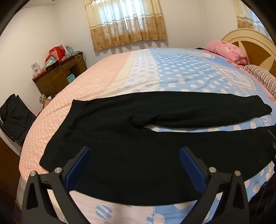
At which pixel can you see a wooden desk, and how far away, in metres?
(57, 76), 1.259 metres

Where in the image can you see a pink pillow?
(227, 50)

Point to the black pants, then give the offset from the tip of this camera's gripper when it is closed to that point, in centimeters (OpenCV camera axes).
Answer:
(138, 120), offset (0.8, -2.8, 10.3)

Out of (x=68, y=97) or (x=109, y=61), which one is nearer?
(x=68, y=97)

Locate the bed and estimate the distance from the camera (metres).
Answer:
(181, 72), 0.426 metres

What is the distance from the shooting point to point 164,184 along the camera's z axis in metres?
0.133

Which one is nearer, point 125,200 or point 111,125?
point 125,200

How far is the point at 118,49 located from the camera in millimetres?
1858

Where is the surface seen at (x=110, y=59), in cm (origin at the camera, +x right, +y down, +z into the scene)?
(-26.3, -63.1, 98.7)

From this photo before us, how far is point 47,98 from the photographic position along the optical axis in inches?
52.80

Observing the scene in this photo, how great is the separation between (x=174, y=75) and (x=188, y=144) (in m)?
0.347

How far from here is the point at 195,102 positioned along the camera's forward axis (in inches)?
10.22

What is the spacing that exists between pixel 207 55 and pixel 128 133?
1083mm

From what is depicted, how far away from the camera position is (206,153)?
6.00 inches

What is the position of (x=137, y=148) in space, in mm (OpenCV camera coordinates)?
(5, 55, 186)

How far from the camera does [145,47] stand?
1.799m

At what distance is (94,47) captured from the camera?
1.757 m

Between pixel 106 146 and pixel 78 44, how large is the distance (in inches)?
101.52

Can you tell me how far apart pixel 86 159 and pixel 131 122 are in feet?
0.496

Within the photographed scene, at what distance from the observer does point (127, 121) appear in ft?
0.773

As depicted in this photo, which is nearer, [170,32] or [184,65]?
[184,65]
